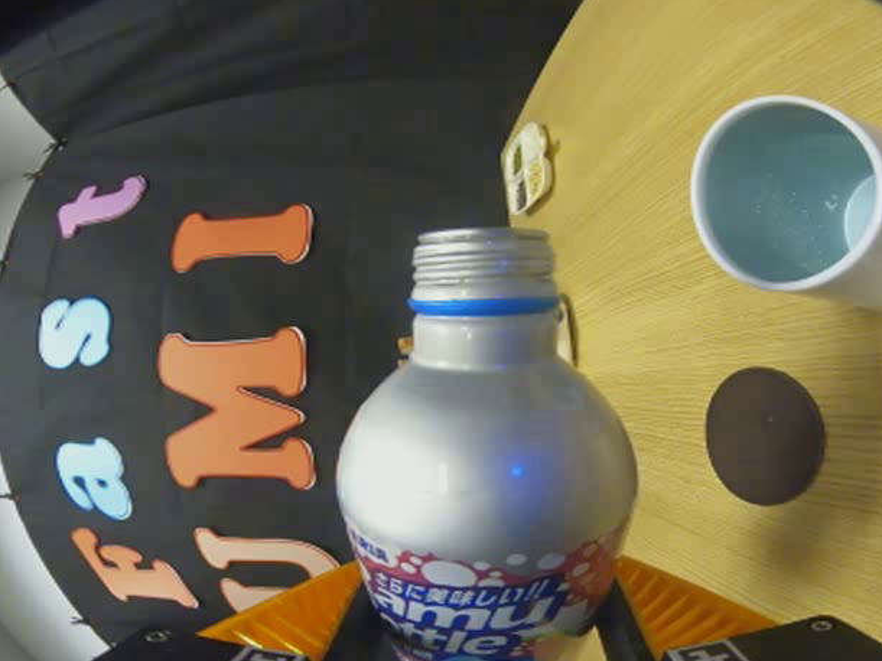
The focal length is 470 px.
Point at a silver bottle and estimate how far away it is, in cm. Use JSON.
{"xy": [490, 452], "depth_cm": 8.0}
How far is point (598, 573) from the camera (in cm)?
9.4
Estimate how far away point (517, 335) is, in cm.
8.5
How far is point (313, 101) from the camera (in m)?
0.562
